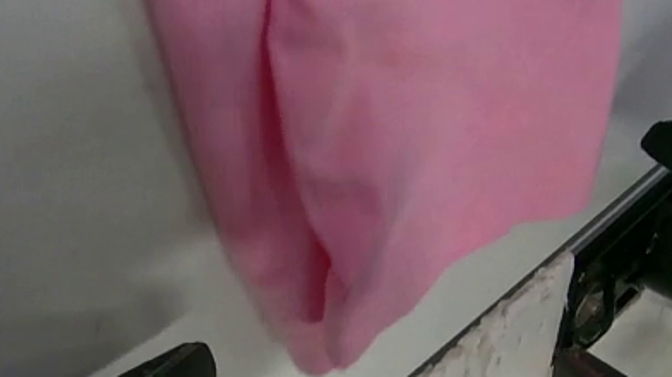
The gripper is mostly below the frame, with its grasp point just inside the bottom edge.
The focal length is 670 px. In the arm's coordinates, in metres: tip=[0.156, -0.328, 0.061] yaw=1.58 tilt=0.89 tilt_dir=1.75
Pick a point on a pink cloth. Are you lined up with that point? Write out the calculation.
Pink cloth: at (390, 41)
Spot straight below the gripper: (255, 276)
Offset right in the picture ≈ 0.035 m
Offset up in the picture ≈ 0.054 m
Picture right, in the arm's axes = (cos(yaw), sin(yaw)) = (cos(1.58), sin(1.58)) = (-0.009, 1.000)
Picture up, in the arm's axes = (-sin(yaw), cos(yaw)) = (-1.000, -0.009)
Move = offset right × picture right + offset up × picture up = 0.035 × (-0.009, 1.000) + 0.054 × (-1.000, -0.009) = (-0.054, 0.035) m
Goal = tip + move = (0.156, -0.328) + (-0.054, 0.035) = (0.102, -0.293) m
Length of the move = √((-0.054)² + 0.035²) = 0.064 m
Lined up (within 0.02 m)? 0.064 ≥ 0.02, so no
